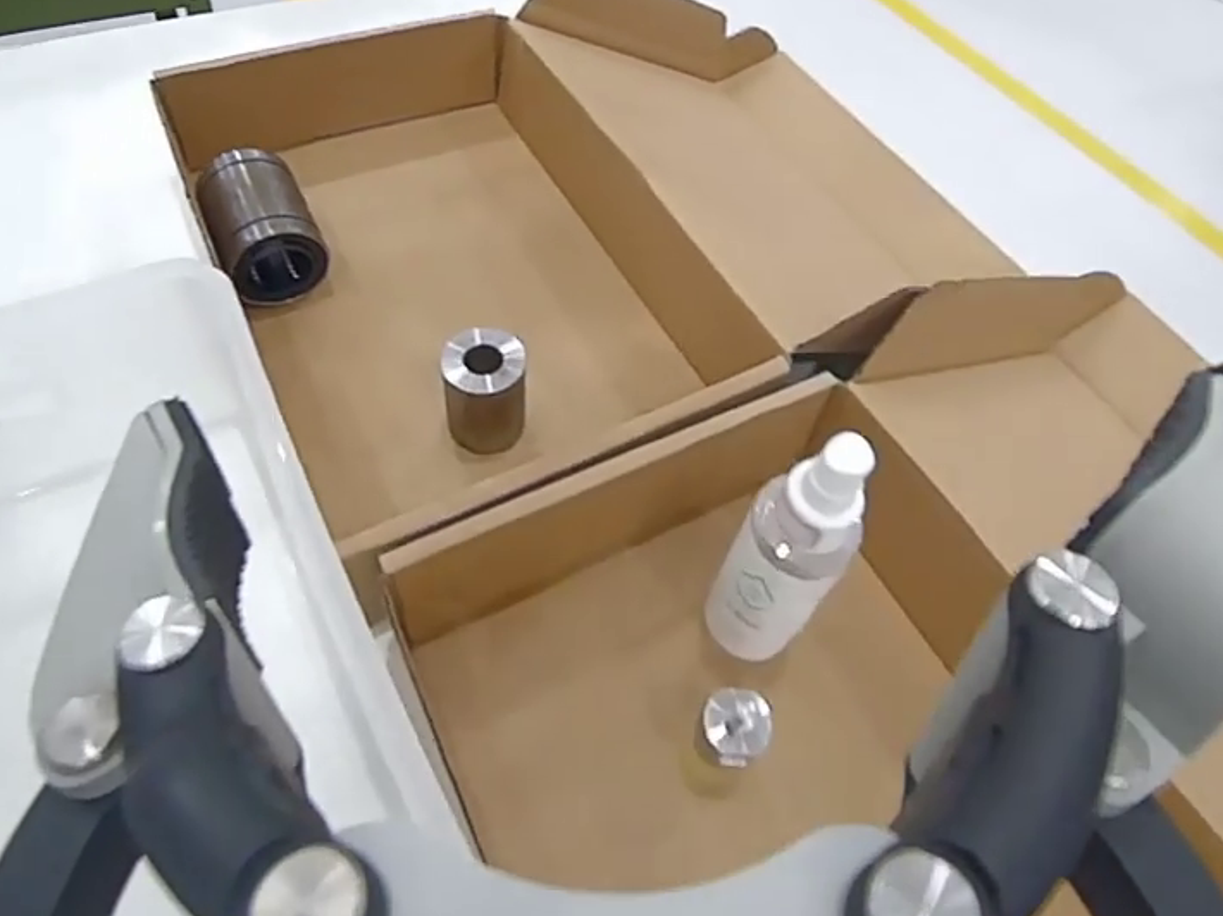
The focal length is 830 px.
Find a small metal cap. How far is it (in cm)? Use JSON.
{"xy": [731, 725], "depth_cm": 29.8}
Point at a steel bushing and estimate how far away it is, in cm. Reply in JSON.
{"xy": [483, 384], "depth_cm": 37.0}
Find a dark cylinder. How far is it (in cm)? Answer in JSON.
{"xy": [264, 221], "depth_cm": 41.2}
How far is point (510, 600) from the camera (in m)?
0.35
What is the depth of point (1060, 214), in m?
1.65
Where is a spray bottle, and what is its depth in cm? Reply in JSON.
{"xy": [774, 555], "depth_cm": 29.0}
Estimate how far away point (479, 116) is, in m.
0.57
